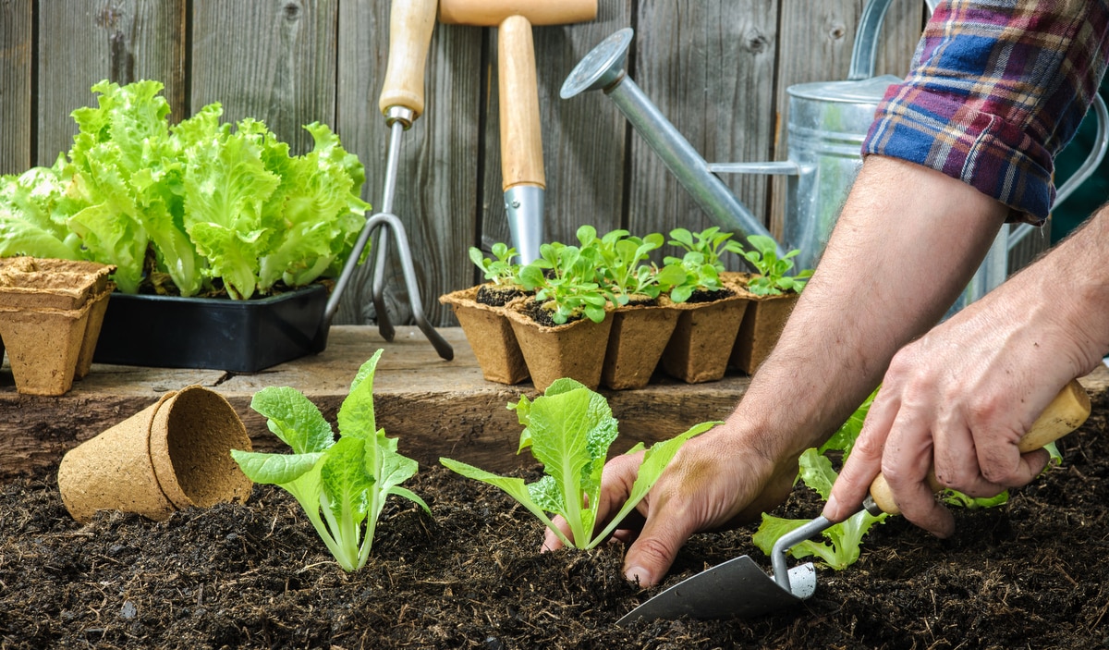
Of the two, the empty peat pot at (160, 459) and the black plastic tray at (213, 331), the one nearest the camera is the empty peat pot.
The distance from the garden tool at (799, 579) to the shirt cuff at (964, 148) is 9.8 inches.
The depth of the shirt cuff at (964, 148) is 30.8 inches.
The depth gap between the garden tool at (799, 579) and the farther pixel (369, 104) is 18.1 inches.
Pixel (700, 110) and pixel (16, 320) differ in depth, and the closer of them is pixel (16, 320).
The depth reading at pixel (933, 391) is 27.4 inches.
